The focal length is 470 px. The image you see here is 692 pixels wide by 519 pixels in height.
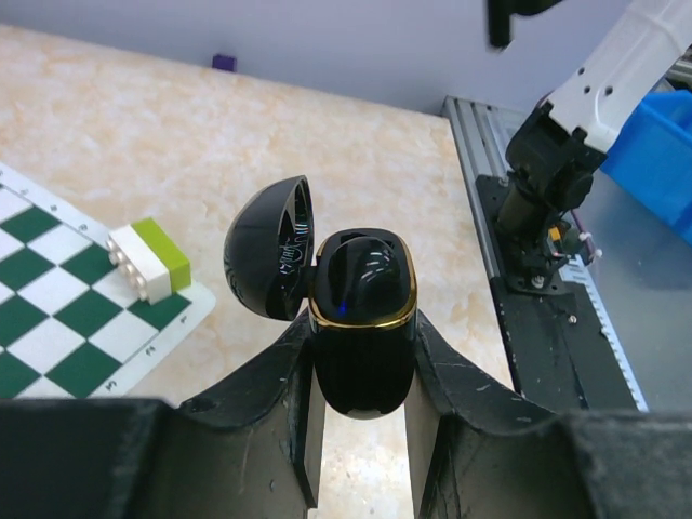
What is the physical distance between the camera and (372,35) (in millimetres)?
708

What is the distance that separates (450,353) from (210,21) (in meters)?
0.741

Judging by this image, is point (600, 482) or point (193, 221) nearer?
point (600, 482)

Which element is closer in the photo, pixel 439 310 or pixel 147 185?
pixel 439 310

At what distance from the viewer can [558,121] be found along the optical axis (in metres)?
0.440

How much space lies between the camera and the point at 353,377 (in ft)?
0.362

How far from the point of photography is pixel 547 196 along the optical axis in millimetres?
468

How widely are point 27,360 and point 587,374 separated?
474 mm

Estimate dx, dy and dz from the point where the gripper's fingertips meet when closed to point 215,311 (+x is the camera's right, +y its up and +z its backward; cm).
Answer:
(-11.8, -2.6, -25.8)

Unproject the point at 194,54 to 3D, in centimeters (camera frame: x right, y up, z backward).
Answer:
(-23.8, 32.1, -73.7)

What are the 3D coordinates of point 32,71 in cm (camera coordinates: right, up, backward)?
(-38.7, 23.2, -58.7)

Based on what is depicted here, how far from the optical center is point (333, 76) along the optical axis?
757 millimetres

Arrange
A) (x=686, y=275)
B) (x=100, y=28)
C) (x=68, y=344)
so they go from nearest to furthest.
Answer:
(x=68, y=344) → (x=686, y=275) → (x=100, y=28)

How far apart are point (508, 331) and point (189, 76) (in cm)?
53.8

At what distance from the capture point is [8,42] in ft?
2.033

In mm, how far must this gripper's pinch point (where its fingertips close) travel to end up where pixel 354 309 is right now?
48

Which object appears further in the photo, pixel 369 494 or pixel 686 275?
pixel 686 275

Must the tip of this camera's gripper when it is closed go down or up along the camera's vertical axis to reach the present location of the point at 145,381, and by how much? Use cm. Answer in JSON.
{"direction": "down", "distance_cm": 7.2}

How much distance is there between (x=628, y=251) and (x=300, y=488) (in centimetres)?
62.5

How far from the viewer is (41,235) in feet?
1.386

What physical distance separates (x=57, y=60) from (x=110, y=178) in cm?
25.6

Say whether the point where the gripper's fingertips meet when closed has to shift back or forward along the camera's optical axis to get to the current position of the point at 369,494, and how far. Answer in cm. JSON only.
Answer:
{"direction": "forward", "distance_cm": 18.2}

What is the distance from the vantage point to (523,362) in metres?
0.435

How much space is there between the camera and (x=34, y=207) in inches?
17.42

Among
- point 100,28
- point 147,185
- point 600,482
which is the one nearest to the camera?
point 600,482

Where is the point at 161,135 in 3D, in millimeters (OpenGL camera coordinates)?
(-216, 146, -556)

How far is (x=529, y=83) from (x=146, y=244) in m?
0.653
